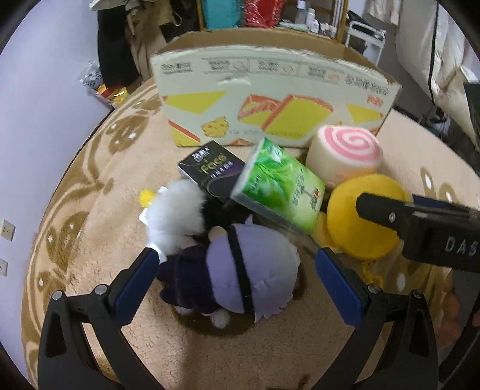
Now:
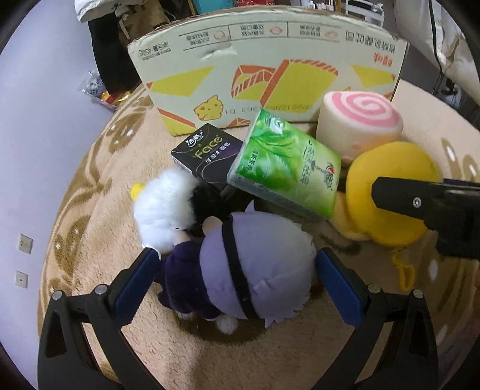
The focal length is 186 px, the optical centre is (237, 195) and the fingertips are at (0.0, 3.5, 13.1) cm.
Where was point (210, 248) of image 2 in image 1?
[217, 252]
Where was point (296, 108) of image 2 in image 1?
[292, 135]
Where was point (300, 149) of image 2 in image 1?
[293, 176]
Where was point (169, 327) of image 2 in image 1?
[168, 322]
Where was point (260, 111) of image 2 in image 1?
[264, 140]
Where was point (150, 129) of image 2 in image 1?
[154, 136]
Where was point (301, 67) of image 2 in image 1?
[303, 102]
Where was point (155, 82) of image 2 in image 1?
[171, 97]
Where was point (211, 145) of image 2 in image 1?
[216, 162]
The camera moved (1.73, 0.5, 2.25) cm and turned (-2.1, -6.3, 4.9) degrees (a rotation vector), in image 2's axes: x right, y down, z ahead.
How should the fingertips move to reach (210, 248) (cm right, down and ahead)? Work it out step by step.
In image 1: (217, 252)
Lens distortion: small
With the camera's turn undone = (217, 252) rotated by (2.1, 6.3, -4.9) degrees = (242, 245)
Disparity in x = 242 - 210 = 32 px
Pixels from centre = 242 - 237 = 5 px
Depth = (focal length * move right - pixels from centre * move ahead) / disparity = (186 * 1.73 - 5 * 2.25) / 32 = (321.78 - 11.25) / 32 = 310.53 / 32 = 9.7 cm
Right of the camera = (x - centre x) * depth / focal length = (210 - 237) * 9.7 / 186 = -1.4 cm
Down from the camera = (y - centre y) * depth / focal length = (248 - 195) * 9.7 / 186 = 2.8 cm
From the fingertips = (right, down, depth) - fingertips = (-1.4, 2.8, 9.7) - (0.0, 3.5, 13.1) = (-1.4, -0.7, -3.4) cm
If I closed now, would that point be between the fingertips? maybe
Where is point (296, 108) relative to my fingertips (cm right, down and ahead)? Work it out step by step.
In image 1: (292, 135)
Lens distortion: too large to triangulate
Estimated depth ≈ 15.2 cm
Right of the camera ≈ 5.5 cm
Down from the camera ≈ -8.1 cm
From the fingertips = (right, down, depth) - fingertips = (5.5, -8.1, 15.2) - (0.0, 3.5, 13.1) = (5.5, -11.6, 2.1) cm
If I closed now, would that point be between the fingertips? no
